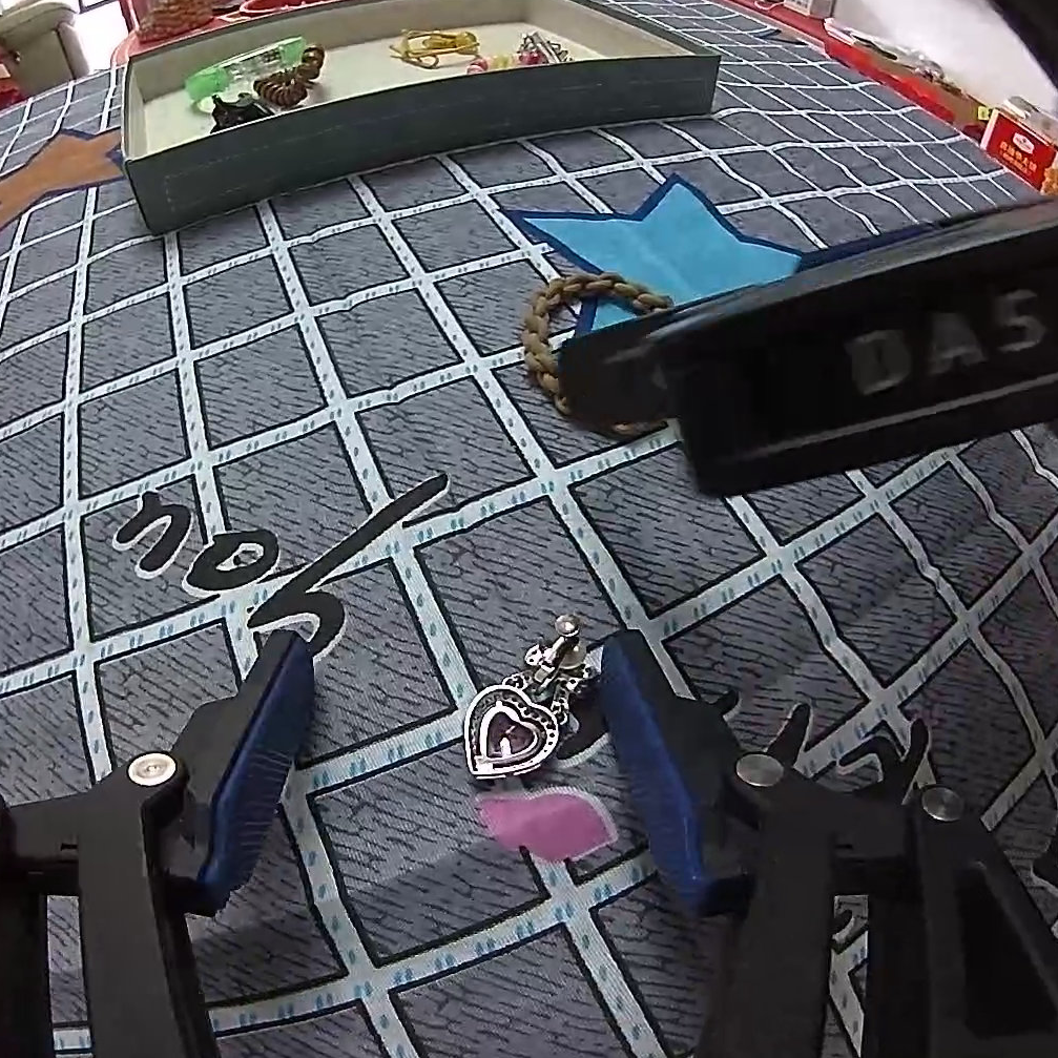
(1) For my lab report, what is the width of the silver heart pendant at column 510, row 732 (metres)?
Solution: ~0.018 m.
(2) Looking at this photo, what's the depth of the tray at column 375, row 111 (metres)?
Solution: ~0.226 m.
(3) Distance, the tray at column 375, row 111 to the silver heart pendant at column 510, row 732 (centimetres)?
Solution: ~22.6 cm.
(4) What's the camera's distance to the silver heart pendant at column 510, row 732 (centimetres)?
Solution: ~11.5 cm.
